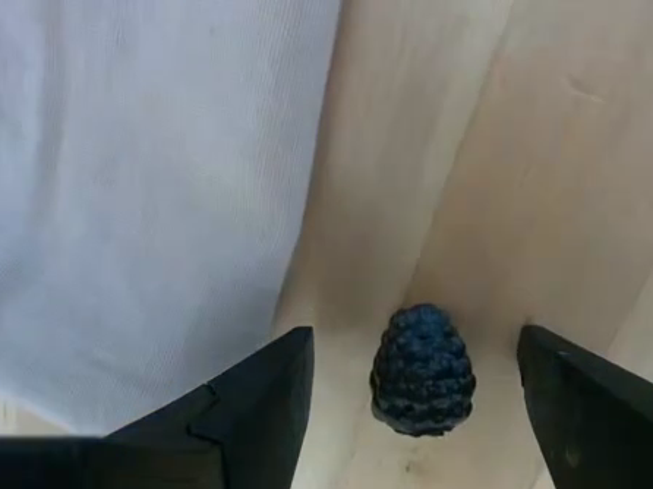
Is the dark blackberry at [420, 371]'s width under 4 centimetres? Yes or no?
yes

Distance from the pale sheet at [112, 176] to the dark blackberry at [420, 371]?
Straight-line distance, the dark blackberry at [420, 371] to the pale sheet at [112, 176]: 7.2 centimetres.

